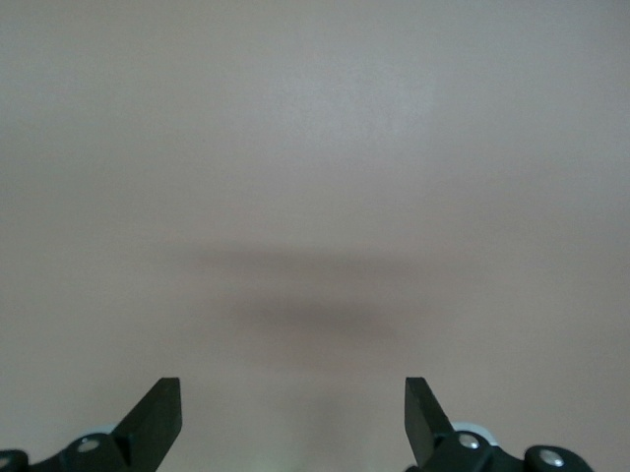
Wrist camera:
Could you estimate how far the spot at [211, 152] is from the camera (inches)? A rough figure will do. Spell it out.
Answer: twenty-two inches
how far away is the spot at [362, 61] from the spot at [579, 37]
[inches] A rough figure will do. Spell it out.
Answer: eleven inches
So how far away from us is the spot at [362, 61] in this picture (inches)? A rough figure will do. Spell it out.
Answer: twenty-one inches
